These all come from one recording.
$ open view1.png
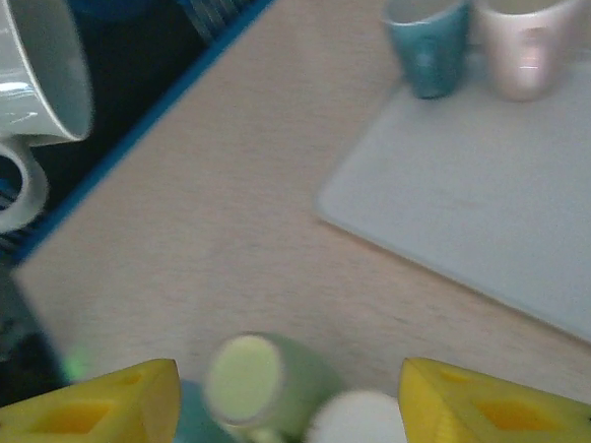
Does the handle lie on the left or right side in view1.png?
left
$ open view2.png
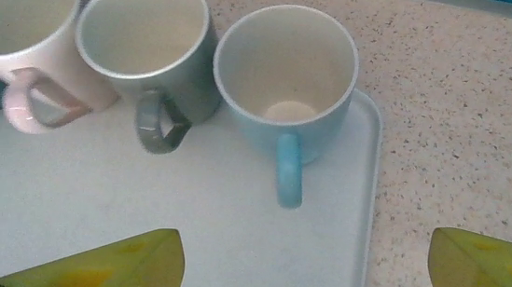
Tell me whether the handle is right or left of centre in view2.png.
left
